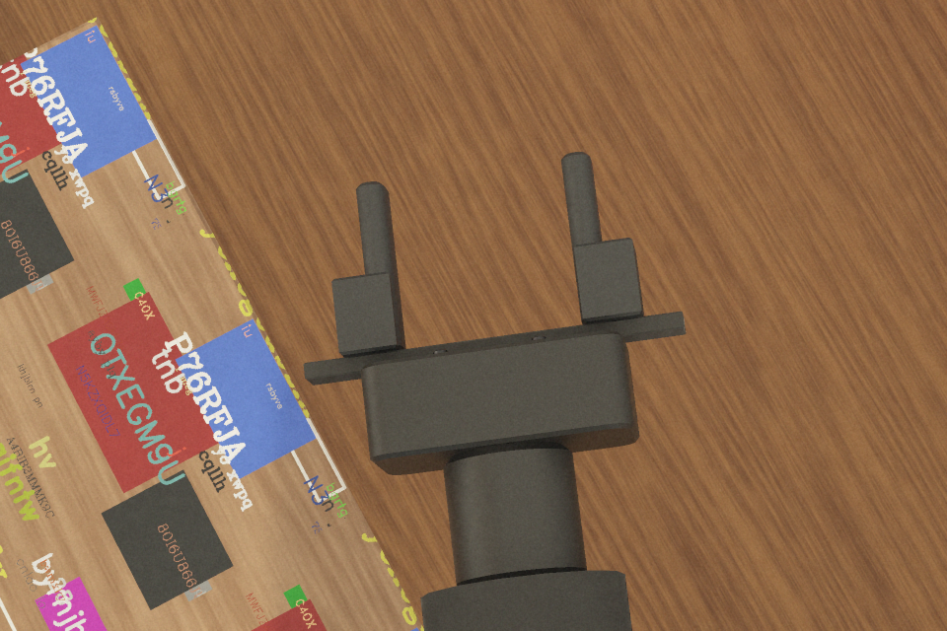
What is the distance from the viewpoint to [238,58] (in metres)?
2.072

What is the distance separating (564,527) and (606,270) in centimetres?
9.0

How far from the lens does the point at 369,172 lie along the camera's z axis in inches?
80.80

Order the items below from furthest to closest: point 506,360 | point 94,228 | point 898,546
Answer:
point 898,546
point 94,228
point 506,360

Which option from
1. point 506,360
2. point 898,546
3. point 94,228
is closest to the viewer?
point 506,360

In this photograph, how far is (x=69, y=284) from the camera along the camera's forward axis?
1.120 m

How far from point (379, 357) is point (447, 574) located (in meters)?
1.160

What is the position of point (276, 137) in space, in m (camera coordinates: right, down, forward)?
(-0.167, -0.151, 2.058)

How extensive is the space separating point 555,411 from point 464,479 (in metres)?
0.039

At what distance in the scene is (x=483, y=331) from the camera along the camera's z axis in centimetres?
202.5

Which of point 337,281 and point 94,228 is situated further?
point 94,228

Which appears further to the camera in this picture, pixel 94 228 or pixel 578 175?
pixel 94 228

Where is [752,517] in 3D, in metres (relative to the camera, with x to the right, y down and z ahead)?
(0.229, 0.166, 1.995)

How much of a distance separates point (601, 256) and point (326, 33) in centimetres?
127.1

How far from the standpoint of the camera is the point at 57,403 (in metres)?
1.109

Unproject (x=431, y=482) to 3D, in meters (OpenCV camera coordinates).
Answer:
(-0.035, 0.138, 2.001)

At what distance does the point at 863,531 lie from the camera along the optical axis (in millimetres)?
1992

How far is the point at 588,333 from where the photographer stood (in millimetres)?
820

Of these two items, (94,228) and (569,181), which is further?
(94,228)

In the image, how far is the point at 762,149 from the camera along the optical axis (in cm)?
205.6

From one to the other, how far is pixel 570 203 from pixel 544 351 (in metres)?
0.057

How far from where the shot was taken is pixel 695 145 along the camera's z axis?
205.6 centimetres
